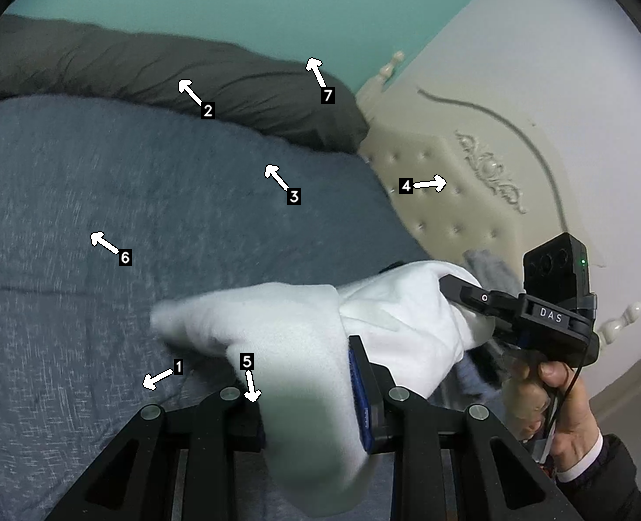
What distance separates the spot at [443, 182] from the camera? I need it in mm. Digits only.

896

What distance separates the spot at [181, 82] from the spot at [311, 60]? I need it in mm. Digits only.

594

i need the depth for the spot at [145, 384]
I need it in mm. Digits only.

250

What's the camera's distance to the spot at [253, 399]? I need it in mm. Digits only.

78

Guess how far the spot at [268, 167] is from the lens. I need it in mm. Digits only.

729

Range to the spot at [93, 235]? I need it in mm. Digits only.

308

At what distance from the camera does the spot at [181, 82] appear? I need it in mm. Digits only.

583

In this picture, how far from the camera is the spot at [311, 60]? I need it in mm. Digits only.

916

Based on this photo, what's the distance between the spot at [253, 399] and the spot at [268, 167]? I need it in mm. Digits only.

733

